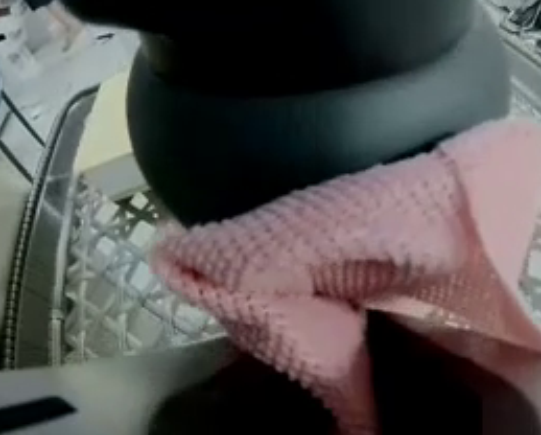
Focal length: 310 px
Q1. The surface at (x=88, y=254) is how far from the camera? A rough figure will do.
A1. That's 30 centimeters.

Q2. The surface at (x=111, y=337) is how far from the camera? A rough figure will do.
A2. That's 25 centimeters.

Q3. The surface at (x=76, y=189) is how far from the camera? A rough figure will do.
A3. That's 35 centimeters.

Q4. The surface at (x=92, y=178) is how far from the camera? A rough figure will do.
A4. That's 28 centimeters.

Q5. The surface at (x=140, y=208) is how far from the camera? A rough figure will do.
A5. That's 31 centimeters.

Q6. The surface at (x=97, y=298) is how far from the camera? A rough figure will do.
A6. That's 27 centimeters.

